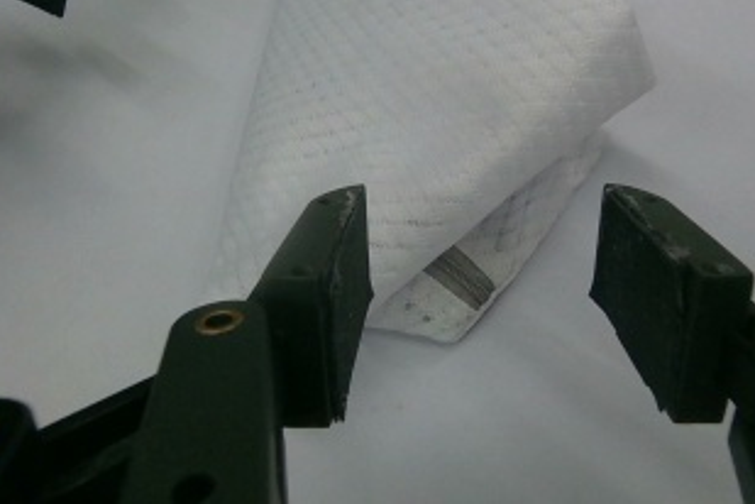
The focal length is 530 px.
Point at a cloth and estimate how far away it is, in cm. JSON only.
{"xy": [426, 111], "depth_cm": 15.3}
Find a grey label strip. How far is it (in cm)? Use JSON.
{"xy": [463, 272], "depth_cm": 16.3}
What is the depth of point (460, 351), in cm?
16.0
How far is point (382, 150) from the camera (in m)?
0.155
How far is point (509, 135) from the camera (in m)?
0.140
